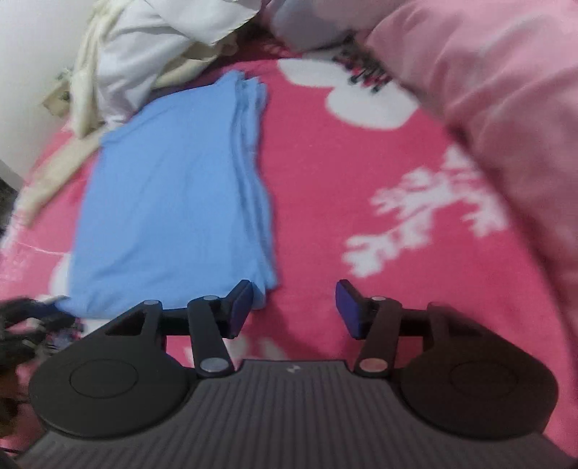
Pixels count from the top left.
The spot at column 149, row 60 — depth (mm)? 249 mm
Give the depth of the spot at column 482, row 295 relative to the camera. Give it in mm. 116 mm
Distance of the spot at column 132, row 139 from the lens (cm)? 27.7 cm
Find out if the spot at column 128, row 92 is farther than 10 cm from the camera yes
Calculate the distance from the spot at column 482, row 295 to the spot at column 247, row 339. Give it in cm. 13.3 cm
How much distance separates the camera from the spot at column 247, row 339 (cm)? 14.4 cm
